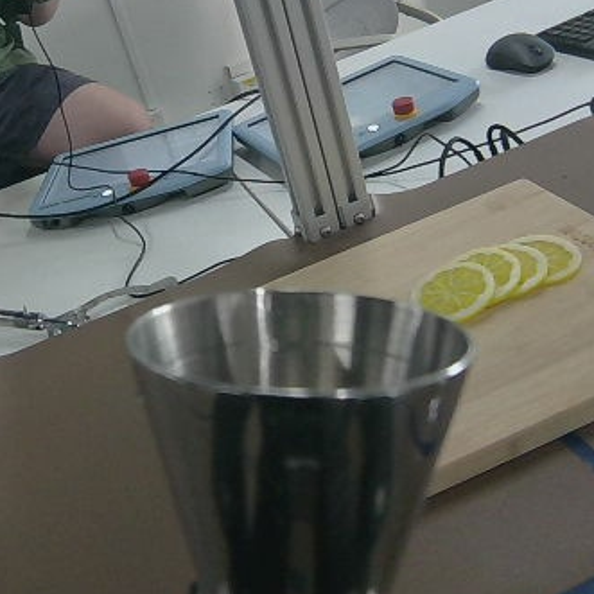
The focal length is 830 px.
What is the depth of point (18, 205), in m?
1.274
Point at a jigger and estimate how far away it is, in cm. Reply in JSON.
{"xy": [271, 515], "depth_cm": 23.1}
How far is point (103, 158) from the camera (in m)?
1.261
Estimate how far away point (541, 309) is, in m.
0.540
